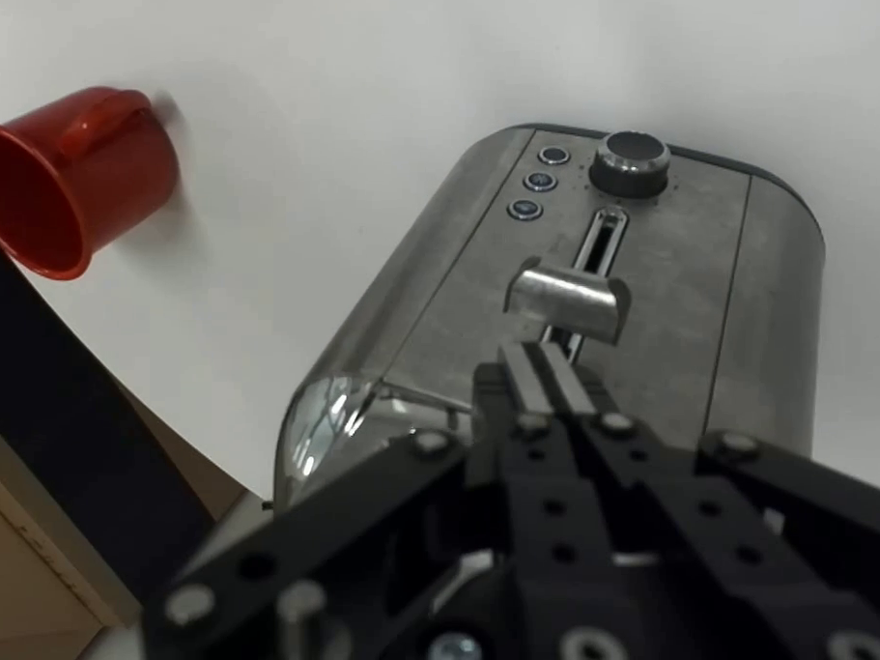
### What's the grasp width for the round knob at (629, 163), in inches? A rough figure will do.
1 in

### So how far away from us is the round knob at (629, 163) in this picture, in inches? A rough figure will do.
10 in

